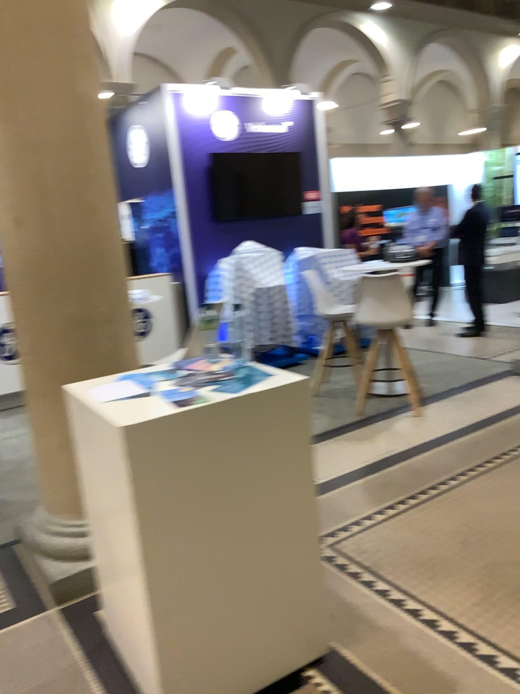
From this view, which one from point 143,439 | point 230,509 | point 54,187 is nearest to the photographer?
point 143,439

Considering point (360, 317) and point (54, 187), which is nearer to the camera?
point (54, 187)

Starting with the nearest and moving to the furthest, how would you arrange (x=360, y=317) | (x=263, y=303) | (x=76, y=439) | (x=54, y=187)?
(x=76, y=439), (x=263, y=303), (x=54, y=187), (x=360, y=317)

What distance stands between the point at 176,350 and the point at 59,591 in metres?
1.15

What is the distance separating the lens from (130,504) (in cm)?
161

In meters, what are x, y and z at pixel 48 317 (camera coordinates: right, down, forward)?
(-0.88, -0.09, 2.43)

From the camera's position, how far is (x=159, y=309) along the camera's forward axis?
262 cm

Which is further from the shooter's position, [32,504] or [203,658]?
[32,504]

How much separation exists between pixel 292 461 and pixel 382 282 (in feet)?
8.98

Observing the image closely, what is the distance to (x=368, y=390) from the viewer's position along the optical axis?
463cm

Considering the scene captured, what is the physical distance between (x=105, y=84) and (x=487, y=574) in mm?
2528

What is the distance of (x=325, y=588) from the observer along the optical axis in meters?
2.35

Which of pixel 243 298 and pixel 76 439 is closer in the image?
pixel 76 439

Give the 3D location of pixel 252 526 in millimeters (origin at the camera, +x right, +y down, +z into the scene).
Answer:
(-21, 561, 1749)

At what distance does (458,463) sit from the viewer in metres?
3.40

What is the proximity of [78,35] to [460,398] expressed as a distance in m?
3.60

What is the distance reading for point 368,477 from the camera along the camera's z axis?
337 centimetres

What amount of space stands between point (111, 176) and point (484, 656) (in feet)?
7.41

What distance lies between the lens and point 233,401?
5.49 ft

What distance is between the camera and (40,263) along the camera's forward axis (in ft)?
7.78

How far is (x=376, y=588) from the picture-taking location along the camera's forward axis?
2348mm

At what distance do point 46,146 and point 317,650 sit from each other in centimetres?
213

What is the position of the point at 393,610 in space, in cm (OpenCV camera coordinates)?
(51, 102, 220)
